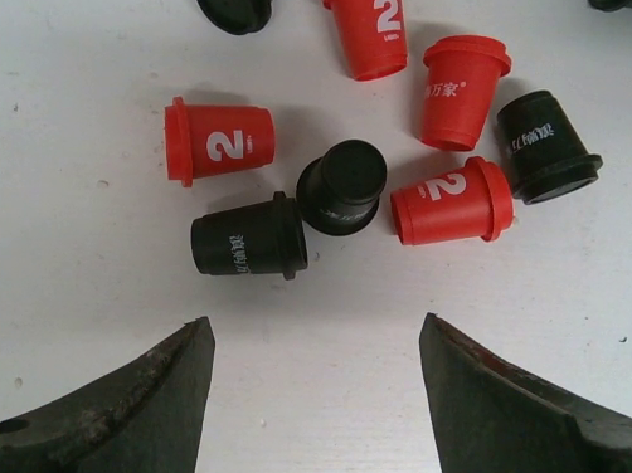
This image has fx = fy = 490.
range to pixel x=550, y=237: 236 mm
depth order pixel x=344, y=194 vs pixel x=35, y=118 - farther: Pixel x=35, y=118
distance from camera to pixel x=197, y=183: 220 mm
